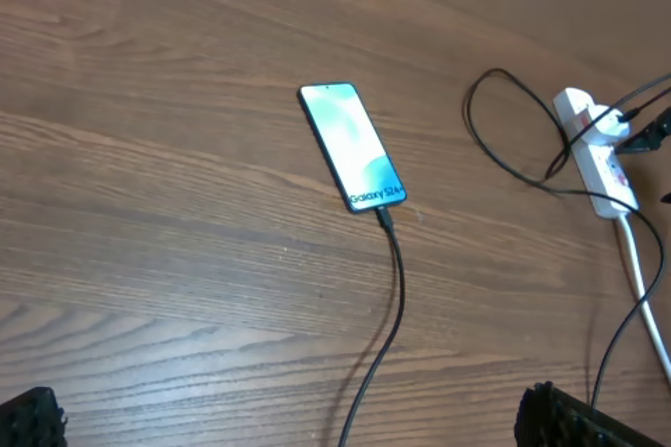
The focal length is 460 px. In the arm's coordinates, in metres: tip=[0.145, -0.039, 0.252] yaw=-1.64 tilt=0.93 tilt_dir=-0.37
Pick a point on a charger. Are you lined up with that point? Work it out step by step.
Charger: pixel (400, 292)
Spot straight below the gripper: (136, 440)
Error right in the picture: about 0.232 m
Error up in the picture: about 0.140 m
Picture right, in the arm's axes = (cos(yaw), sin(yaw)) = (cos(-1.64), sin(-1.64)) = (-0.069, -0.998)
Picture up, in the arm's axes = (-sin(yaw), cos(yaw)) = (0.998, -0.069)
Move = error right * picture right + error up * picture up = 0.232 * (-0.069, -0.998) + 0.140 * (0.998, -0.069) = (0.124, -0.241) m
Goal = tip + move = (0.145, -0.039) + (0.124, -0.241) = (0.269, -0.280) m
Distance to move = sqrt(0.124^2 + (-0.241)^2) = 0.271 m
Lined up (within 0.02 m)? 0.271 >= 0.02, so no
